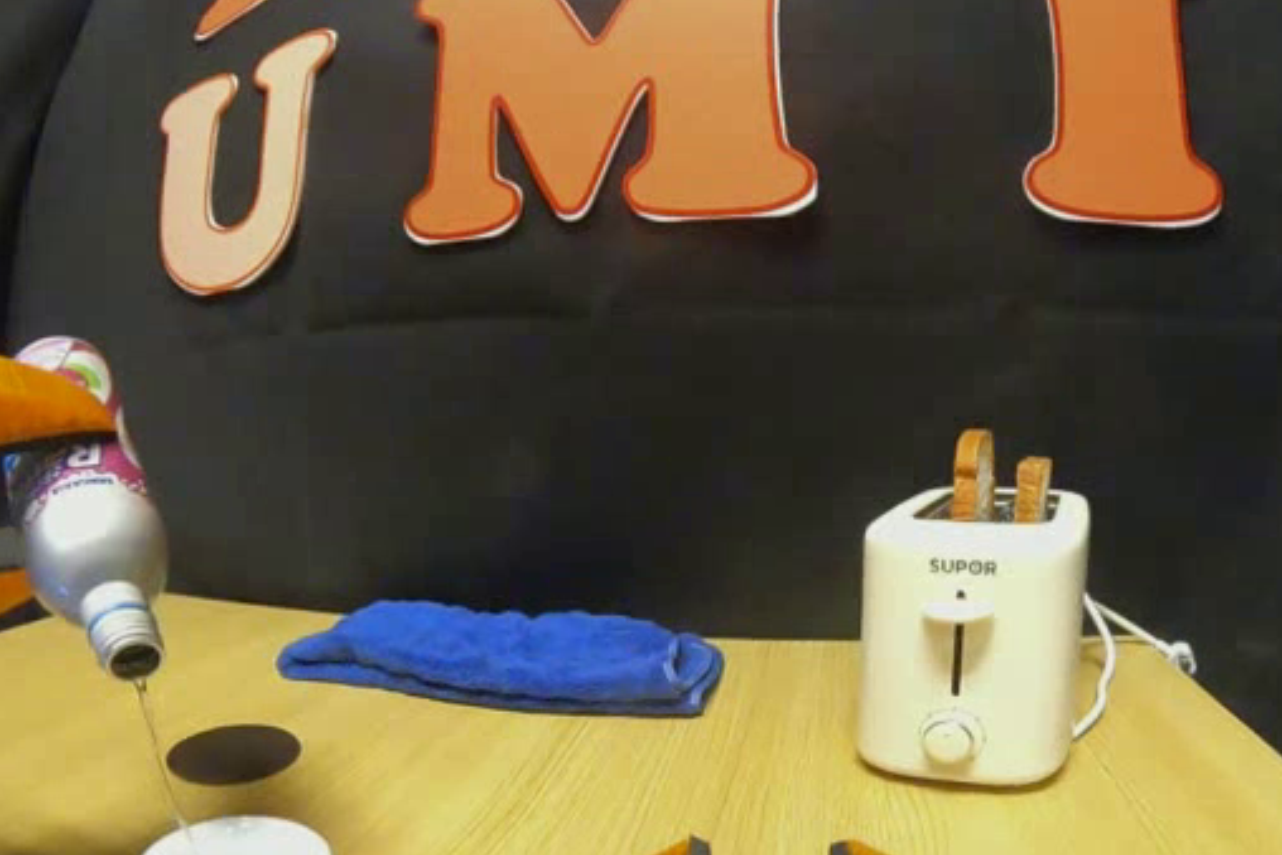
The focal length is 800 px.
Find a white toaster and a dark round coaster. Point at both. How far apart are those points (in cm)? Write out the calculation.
White toaster: at (970, 581), depth ~ 38.8 cm
Dark round coaster: at (241, 750), depth ~ 43.6 cm
Offset in the image plane ~ 47.6 cm
Depth offset = 43.6 - 38.8 = 4.8 cm
Straight-line distance = sqrt(offset in the image plane**2 + depth offset**2) = sqrt(47.6**2 + 4.8**2) = 47.8 cm
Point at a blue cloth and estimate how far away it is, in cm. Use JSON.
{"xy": [579, 662], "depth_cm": 58.0}
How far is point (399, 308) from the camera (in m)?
0.670
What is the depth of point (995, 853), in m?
0.338
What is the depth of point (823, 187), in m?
0.559
